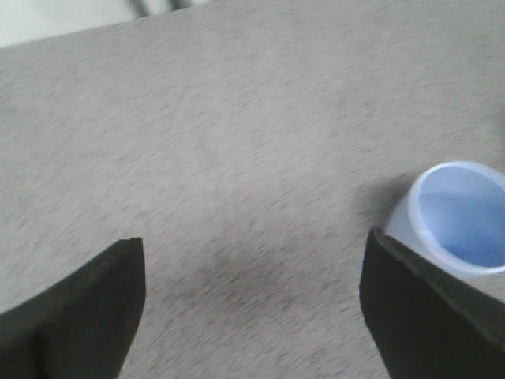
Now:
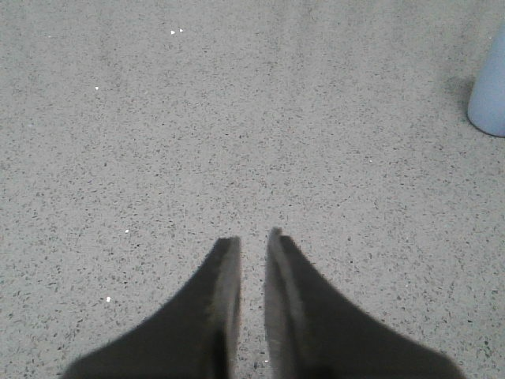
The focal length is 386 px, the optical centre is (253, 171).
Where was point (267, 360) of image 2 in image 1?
out of view
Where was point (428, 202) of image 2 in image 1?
out of view
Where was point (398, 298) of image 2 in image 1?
out of view
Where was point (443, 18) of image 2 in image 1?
[346, 72]
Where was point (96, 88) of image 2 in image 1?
out of view
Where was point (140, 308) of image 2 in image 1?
out of view
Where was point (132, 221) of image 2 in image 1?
out of view
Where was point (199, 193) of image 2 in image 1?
out of view
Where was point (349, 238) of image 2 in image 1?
out of view
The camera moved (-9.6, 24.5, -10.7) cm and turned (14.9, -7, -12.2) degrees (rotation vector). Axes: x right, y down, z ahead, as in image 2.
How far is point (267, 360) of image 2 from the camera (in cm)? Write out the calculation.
In image 1: out of view, so can't triangulate
Estimated depth ≈ 24.9 cm
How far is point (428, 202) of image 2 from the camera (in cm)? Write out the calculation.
In image 1: out of view, so can't triangulate
Estimated depth ≈ 33.7 cm
